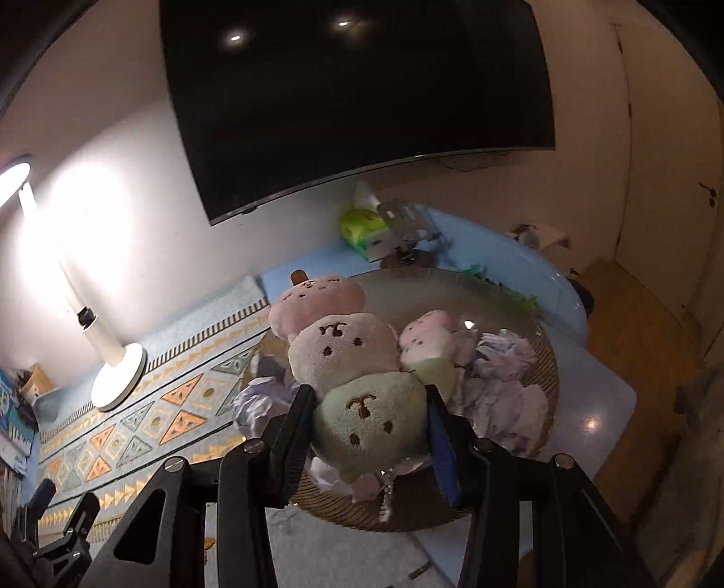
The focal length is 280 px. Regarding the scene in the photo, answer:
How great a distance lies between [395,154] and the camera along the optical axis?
42.5 cm

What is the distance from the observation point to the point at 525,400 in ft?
0.521

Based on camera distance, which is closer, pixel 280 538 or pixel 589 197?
pixel 280 538

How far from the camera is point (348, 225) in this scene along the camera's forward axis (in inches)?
20.02

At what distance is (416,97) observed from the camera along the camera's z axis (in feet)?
1.233

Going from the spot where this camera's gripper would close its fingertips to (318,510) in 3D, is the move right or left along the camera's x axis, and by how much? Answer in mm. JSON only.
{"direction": "left", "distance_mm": 30}

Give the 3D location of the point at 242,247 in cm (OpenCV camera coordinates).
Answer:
(-23.4, -14.1, 48.8)

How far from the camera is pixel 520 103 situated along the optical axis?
465 mm

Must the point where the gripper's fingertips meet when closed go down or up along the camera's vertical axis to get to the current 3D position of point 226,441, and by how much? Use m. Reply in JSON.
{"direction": "down", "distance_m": 0.096}

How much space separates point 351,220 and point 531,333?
0.402 metres

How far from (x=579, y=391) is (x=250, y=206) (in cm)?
48.5

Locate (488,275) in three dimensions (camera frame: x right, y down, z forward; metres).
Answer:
(0.178, -0.065, 0.372)

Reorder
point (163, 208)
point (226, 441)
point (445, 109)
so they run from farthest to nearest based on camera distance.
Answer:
1. point (445, 109)
2. point (163, 208)
3. point (226, 441)

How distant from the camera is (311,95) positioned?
1.018 feet

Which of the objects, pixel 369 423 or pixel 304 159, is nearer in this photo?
pixel 369 423

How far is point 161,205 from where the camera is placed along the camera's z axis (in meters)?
0.366

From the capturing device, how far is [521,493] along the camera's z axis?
0.198 feet

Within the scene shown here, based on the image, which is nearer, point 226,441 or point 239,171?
point 226,441

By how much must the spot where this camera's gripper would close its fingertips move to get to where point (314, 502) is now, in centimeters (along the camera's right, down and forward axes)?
(-3.4, 8.4, 2.6)

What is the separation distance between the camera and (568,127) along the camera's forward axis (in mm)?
685

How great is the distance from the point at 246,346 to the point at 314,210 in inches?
11.95

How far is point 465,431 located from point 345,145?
43.6 cm

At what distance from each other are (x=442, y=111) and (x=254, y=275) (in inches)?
19.63

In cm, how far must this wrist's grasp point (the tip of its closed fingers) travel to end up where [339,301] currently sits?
5.4

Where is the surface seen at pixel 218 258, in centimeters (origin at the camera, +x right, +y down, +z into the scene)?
(-28.0, -11.8, 47.5)

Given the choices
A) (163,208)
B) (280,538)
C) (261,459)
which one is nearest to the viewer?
(261,459)

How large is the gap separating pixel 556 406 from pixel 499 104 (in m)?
0.660
